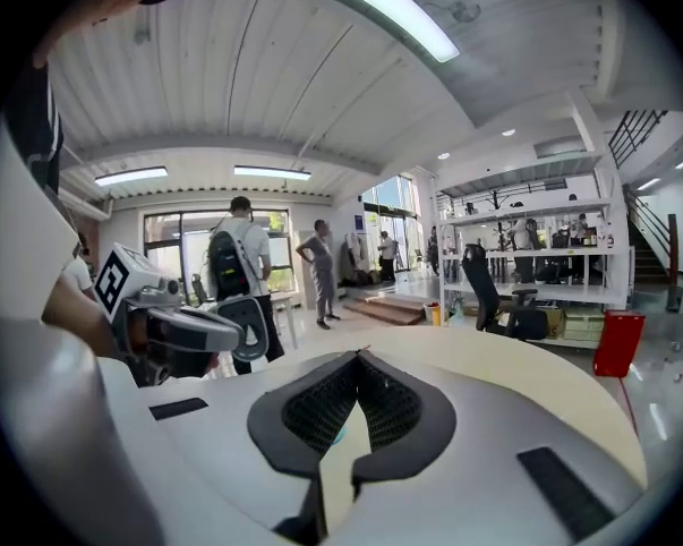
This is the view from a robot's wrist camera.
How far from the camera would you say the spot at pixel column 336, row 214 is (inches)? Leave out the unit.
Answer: 190.8
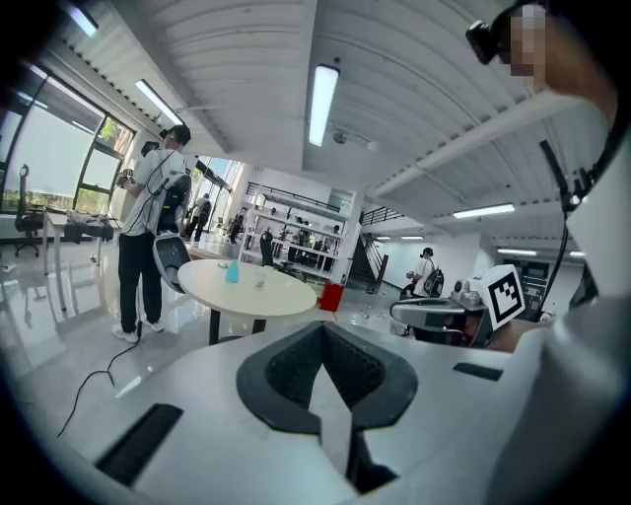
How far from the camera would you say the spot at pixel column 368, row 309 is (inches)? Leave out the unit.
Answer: 134.0
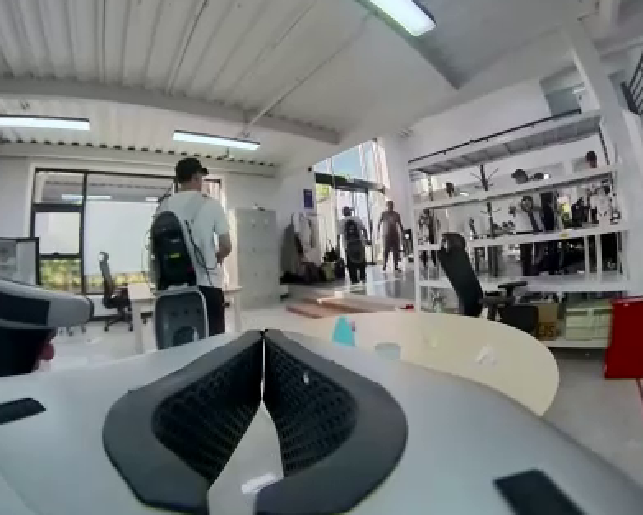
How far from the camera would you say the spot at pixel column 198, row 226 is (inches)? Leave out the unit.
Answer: 55.3
